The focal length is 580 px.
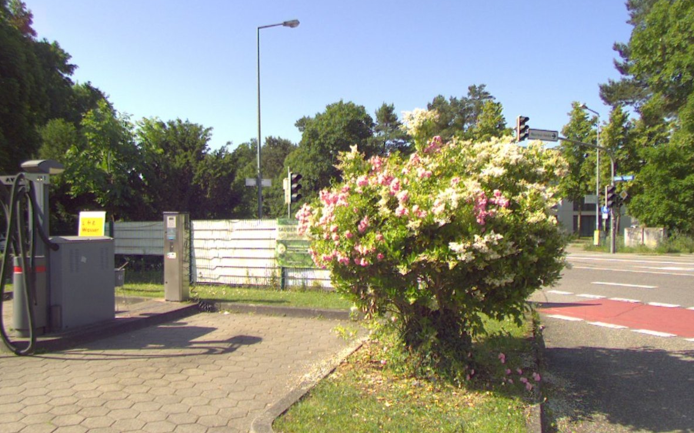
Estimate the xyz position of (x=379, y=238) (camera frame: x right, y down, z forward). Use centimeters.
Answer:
(25, 17, 480)

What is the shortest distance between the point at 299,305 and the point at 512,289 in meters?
4.48

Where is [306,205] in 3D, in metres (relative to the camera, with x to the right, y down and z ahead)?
(-0.40, -0.10, 5.56)

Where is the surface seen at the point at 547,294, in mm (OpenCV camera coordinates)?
(3871, 1472, 11969)

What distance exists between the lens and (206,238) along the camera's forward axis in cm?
1310

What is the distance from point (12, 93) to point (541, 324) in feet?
43.9

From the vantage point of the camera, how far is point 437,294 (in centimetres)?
554

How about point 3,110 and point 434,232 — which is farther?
point 3,110

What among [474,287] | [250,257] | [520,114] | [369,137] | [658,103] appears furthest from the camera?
[369,137]

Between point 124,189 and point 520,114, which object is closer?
point 124,189

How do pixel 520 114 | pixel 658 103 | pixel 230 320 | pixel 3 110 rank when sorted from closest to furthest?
1. pixel 230 320
2. pixel 3 110
3. pixel 520 114
4. pixel 658 103

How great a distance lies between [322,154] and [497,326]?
6115 cm

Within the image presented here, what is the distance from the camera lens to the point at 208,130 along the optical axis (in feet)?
61.9

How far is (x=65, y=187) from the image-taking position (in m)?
19.1

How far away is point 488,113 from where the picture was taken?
58767 mm

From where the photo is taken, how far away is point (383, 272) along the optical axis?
5051 mm

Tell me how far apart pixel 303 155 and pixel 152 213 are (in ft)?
182

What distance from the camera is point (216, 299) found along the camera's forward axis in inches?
371

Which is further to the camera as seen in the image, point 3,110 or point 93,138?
point 93,138

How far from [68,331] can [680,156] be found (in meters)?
37.5

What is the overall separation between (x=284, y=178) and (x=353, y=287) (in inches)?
699

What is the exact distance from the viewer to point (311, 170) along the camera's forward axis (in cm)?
6821

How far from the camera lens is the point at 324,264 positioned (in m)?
4.86
